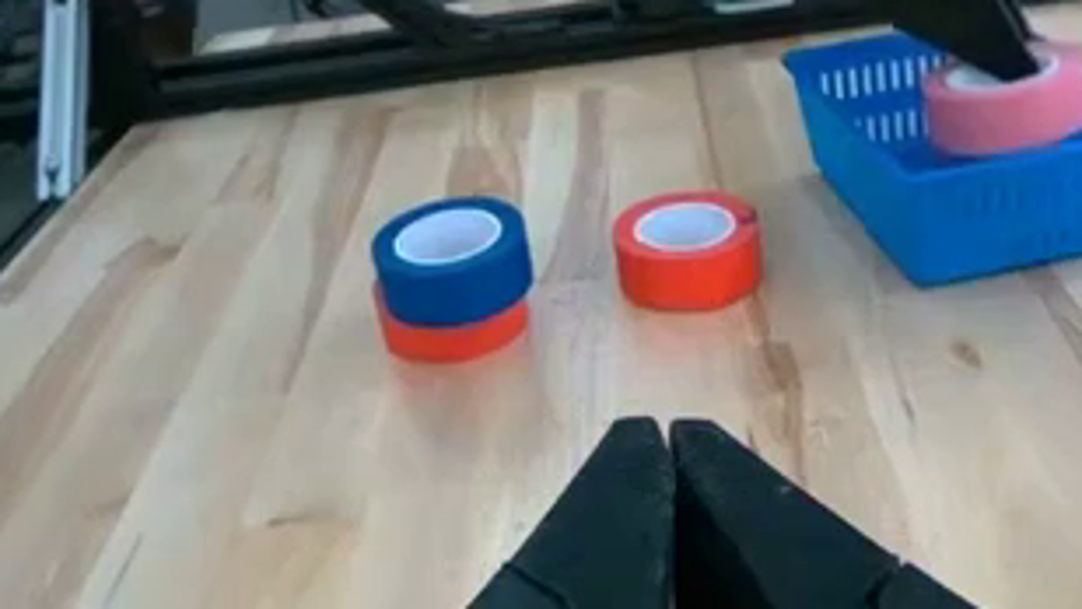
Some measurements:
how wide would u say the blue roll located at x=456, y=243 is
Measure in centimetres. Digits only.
5.8
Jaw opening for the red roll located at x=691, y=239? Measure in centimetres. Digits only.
5.8
